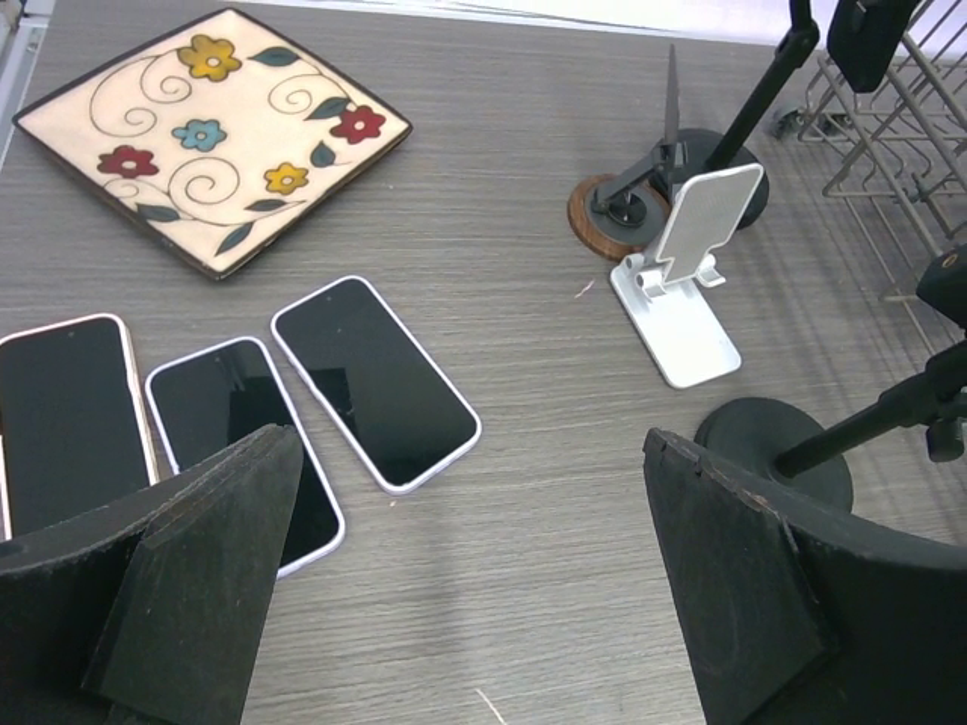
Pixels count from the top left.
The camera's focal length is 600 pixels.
<question>In a left-right mirrored copy of this photo, which side shows the white folding stand at <686, 340>, right or left?</question>
<answer>left</answer>
<question>Would a rule saying the gripper must be to the left of the black phone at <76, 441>, in the camera's view, be satisfied?</question>
<answer>no</answer>
